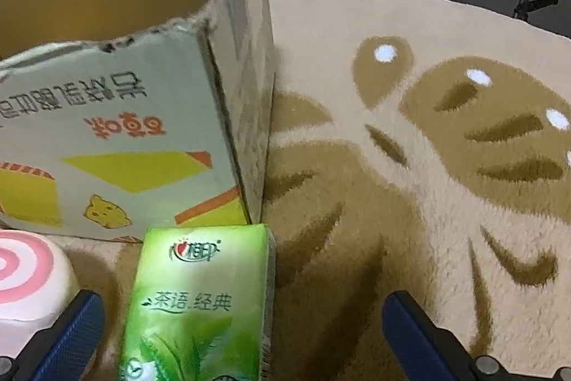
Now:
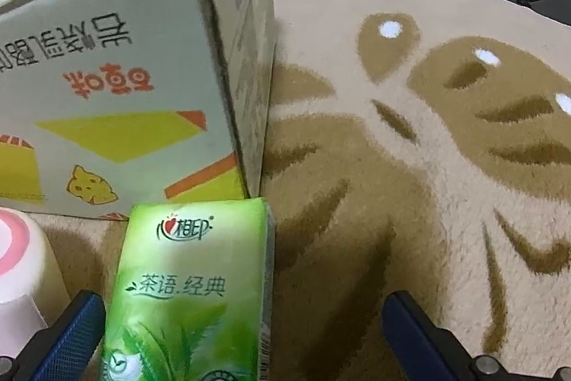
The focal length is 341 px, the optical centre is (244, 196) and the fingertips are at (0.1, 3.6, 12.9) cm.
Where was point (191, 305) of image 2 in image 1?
[201, 318]
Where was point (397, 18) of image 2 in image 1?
[392, 41]
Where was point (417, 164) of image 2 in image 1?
[407, 187]
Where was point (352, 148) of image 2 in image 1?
[347, 173]
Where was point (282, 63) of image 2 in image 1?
[281, 92]
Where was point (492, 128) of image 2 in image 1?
[481, 148]
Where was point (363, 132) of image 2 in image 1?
[357, 157]
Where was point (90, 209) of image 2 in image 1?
[105, 232]
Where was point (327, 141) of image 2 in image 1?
[324, 168]
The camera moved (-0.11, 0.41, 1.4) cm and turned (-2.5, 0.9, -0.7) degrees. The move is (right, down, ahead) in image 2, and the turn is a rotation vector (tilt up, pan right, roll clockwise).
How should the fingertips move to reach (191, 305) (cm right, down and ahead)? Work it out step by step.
Same point in image 1: (201, 318)
Lens distortion: small
With the camera's turn undone = (201, 318) rotated by (2.5, -0.9, 0.7) degrees = (195, 301)
Disparity in x = 195 − 191 = 4 px, too small to triangulate
Depth by eye ≈ 9.7 cm
Right of the camera = (x − centre x) × depth ÷ focal length = (191 − 244) × 9.7 ÷ 341 = -1.5 cm
Down from the camera = (y − centre y) × depth ÷ focal length = (305 − 196) × 9.7 ÷ 341 = 3.1 cm
From the fingertips = (right, down, depth) − fingertips = (-1.5, 3.1, 9.7) − (0.1, 3.6, 12.9) = (-1.6, -0.5, -3.2) cm
Between the fingers? maybe
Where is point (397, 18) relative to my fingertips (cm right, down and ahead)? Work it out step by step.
Same point in image 1: (392, 41)
Lens distortion: too large to triangulate
Depth by eye ≈ 22.3 cm
Right of the camera ≈ 12.2 cm
Down from the camera ≈ -14.1 cm
From the fingertips = (right, down, depth) − fingertips = (12.2, -14.1, 22.3) − (0.1, 3.6, 12.9) = (12.1, -17.7, 9.4) cm
Between the fingers? no
